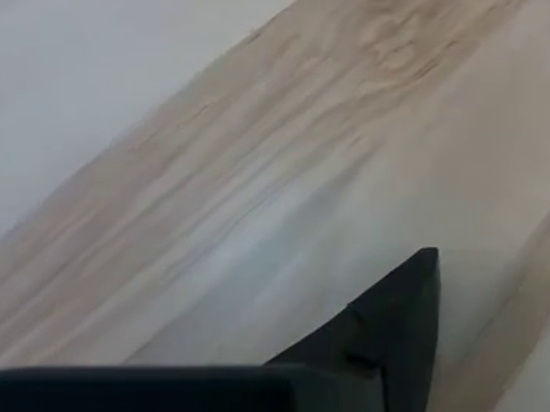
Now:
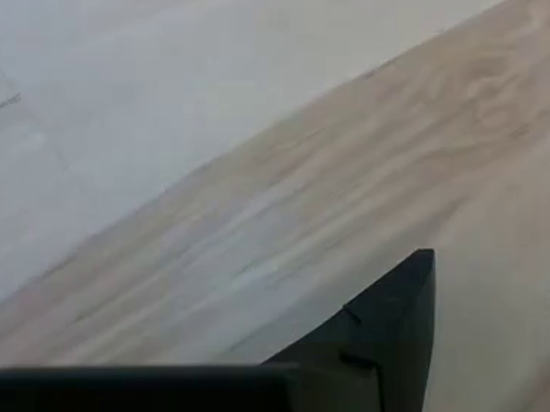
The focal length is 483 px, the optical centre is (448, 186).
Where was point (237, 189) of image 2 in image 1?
[122, 186]
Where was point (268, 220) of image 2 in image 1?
[160, 212]
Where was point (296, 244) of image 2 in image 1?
[195, 232]
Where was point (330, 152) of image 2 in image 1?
[219, 128]
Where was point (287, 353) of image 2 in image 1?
on the gripper
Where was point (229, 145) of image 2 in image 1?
[106, 140]
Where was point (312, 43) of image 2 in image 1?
[184, 14]
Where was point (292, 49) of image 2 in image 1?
[162, 25]
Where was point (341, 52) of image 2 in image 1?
[217, 18]
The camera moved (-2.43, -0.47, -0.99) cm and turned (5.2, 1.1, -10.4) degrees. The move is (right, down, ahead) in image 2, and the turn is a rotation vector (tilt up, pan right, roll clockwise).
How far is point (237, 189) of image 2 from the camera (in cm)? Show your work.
In image 1: (122, 186)
Lens distortion: small
Without the rotation = (122, 186) rotated by (-5.2, -1.1, 10.4) degrees = (110, 169)
Shift in x = 110 − 237 = -127 px
Pixels from centre = 110 − 448 = -338 px
Depth = (focal length × move right − pixels from centre × move ahead) ÷ shift = (483 × (-2.43) − (-338) × (-0.99)) ÷ (-127) = (-1173.69 − 334.62) ÷ (-127) = -1508.31 ÷ (-127) = 11.9 cm
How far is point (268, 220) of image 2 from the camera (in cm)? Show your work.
In image 1: (160, 212)
Lens distortion: small
Without the rotation = (160, 212) rotated by (-5.2, -1.1, 10.4) degrees = (142, 202)
Shift in x = 142 − 268 = -126 px
Pixels from centre = 142 − 448 = -306 px
Depth = (focal length × move right − pixels from centre × move ahead) ÷ shift = (483 × (-2.43) − (-306) × (-0.99)) ÷ (-126) = (-1173.69 − 302.94) ÷ (-126) = -1476.63 ÷ (-126) = 11.7 cm
